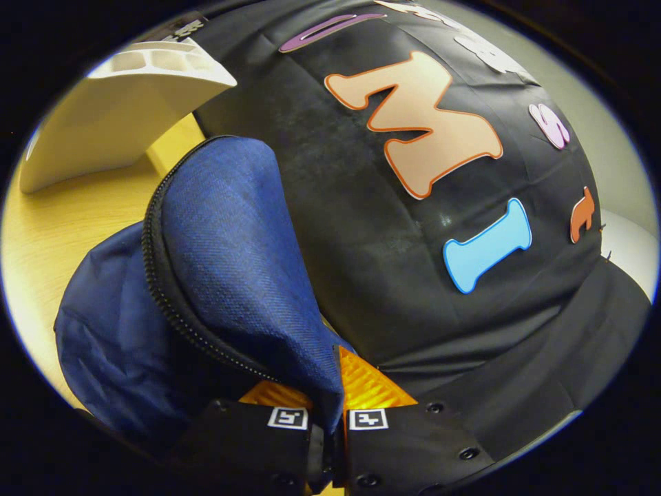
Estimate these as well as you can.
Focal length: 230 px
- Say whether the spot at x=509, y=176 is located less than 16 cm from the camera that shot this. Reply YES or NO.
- NO
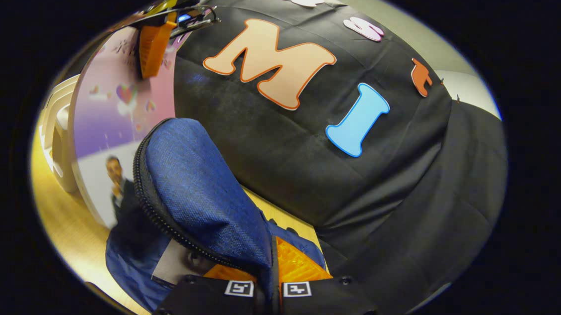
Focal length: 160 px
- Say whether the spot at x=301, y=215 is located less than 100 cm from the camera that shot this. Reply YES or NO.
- YES
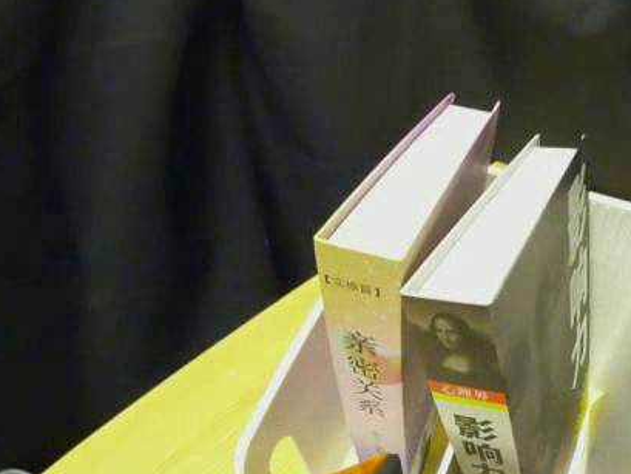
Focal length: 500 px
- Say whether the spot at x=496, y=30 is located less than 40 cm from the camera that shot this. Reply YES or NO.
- NO
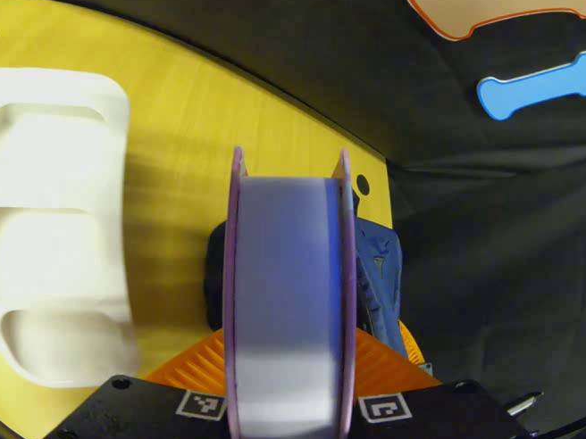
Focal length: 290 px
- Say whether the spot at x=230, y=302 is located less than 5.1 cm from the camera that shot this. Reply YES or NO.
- NO
